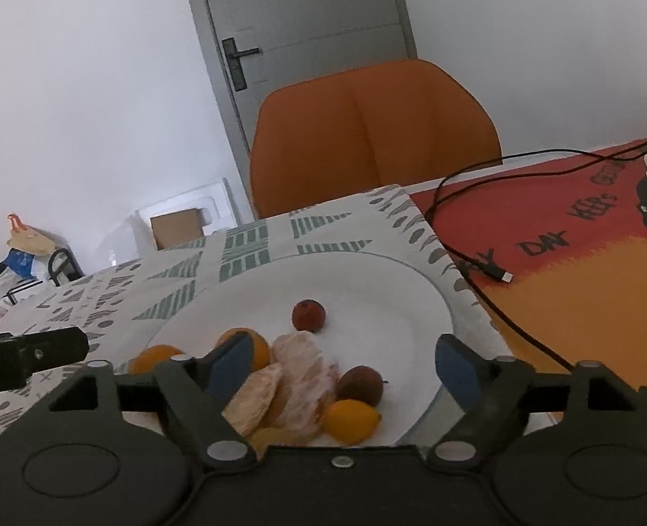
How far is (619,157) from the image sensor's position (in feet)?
1.373

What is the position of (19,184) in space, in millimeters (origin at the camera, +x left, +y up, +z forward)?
(1572, 377, 1510)

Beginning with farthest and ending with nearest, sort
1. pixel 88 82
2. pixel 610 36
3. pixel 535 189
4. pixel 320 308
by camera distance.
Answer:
pixel 88 82 → pixel 610 36 → pixel 535 189 → pixel 320 308

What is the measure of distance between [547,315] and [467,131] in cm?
53.0

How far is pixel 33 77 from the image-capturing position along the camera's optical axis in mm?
1297

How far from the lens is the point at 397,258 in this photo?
335 millimetres

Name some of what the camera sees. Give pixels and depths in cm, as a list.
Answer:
- small red fruit (308, 315): 27.0 cm

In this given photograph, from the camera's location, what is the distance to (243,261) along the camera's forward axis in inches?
16.00

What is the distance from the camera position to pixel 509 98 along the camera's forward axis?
95.7 cm

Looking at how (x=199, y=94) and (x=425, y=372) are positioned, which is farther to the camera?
(x=199, y=94)

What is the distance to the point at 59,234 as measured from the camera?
1658 mm

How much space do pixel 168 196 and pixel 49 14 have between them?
1.126 meters

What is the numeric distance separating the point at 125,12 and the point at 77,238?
1107 mm

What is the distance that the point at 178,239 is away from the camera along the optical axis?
66.88 inches

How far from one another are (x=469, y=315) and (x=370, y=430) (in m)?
0.101

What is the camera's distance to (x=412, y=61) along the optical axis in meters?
0.708

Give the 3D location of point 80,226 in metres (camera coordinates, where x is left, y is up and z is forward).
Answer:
(1.216, 0.169, 1.657)

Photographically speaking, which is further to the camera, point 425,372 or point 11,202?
point 11,202
